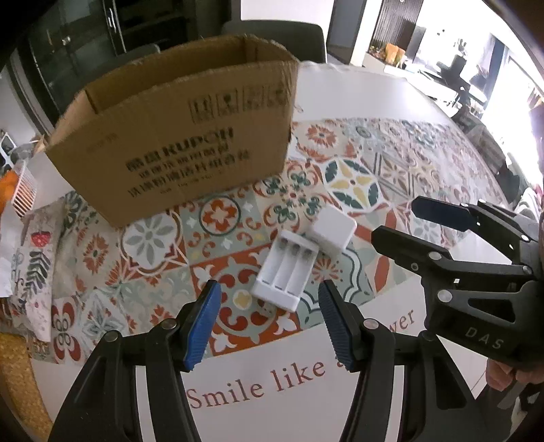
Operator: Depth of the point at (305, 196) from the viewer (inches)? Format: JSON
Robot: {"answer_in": 10.0}
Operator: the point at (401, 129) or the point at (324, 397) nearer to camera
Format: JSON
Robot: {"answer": "point at (324, 397)"}
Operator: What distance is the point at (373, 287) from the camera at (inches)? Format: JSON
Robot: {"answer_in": 8.3}
